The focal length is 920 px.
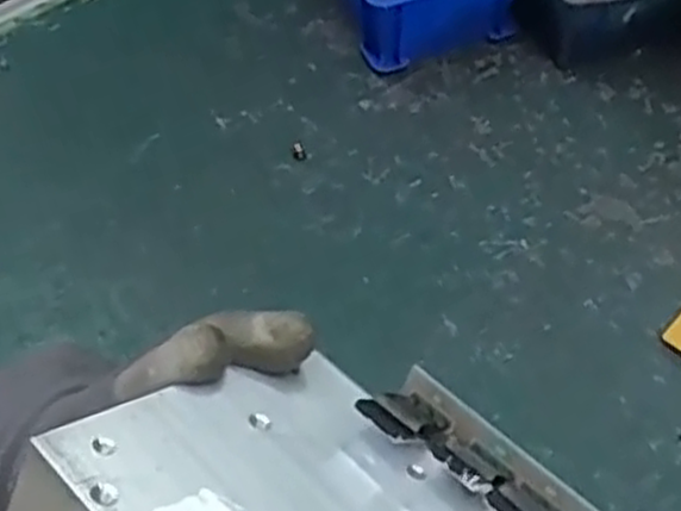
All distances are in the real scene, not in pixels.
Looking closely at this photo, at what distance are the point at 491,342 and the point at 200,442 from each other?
20.7 centimetres

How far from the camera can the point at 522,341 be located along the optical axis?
16.36 inches

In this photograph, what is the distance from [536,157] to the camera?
47.9 centimetres

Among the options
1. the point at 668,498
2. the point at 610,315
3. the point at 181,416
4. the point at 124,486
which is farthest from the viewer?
the point at 610,315

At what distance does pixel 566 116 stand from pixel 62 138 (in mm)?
283

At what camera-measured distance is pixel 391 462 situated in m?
0.26

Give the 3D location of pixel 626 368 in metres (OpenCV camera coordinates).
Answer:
(0.122, 0.047, 0.404)

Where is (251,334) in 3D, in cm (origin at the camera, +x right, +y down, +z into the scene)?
(-2.5, 2.2, 26.4)

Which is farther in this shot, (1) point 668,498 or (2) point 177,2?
(2) point 177,2

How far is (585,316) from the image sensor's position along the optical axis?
1.378 feet

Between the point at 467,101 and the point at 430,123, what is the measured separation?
0.03 metres

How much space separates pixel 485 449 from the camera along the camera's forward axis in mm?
266

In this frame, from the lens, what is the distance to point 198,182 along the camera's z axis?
481mm

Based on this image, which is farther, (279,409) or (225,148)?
(225,148)

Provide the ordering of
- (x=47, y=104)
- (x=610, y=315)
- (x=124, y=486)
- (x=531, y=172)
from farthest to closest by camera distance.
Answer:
1. (x=47, y=104)
2. (x=531, y=172)
3. (x=610, y=315)
4. (x=124, y=486)

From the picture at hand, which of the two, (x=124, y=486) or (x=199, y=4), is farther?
(x=199, y=4)

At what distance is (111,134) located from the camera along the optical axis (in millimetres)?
511

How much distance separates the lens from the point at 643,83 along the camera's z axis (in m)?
0.51

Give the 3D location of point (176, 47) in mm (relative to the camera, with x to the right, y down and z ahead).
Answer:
(-100, -127, 548)

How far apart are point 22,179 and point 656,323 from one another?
33.8cm

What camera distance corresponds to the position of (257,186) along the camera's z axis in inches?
18.75

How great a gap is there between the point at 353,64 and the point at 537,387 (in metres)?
0.22

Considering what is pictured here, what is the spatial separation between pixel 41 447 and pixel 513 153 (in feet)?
1.08
